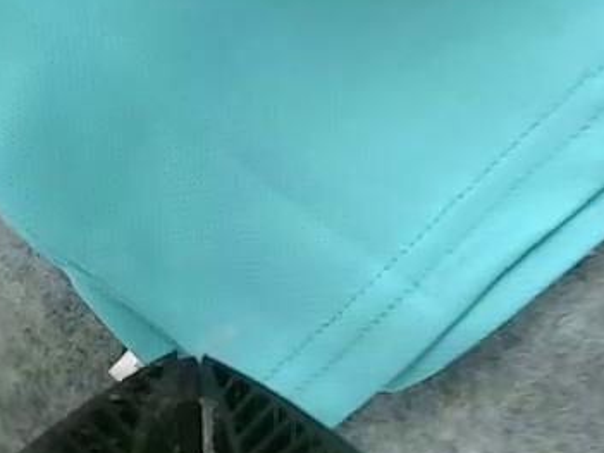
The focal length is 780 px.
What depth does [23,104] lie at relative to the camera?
187 millimetres

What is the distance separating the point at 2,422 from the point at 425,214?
0.387ft

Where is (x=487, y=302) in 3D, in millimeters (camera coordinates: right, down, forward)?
(44, 18, 187)

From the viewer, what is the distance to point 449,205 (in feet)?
0.615

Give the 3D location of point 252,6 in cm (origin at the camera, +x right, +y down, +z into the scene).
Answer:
(-1.2, -5.1, 18.6)

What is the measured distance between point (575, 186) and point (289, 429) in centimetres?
10.5

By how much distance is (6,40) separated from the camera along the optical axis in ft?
0.610

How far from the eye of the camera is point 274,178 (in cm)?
18.9

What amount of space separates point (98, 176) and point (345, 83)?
63mm

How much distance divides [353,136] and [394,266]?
0.106 ft

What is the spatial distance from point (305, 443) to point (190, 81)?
10.5cm

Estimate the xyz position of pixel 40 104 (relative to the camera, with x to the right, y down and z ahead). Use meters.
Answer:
(-0.063, -0.029, 0.187)

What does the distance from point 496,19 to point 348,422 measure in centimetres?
10.1

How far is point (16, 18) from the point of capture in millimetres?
186

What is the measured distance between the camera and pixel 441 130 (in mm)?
188

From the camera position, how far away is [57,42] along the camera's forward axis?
0.186 m

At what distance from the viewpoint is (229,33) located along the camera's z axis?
0.612 ft

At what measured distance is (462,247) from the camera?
18.7 centimetres
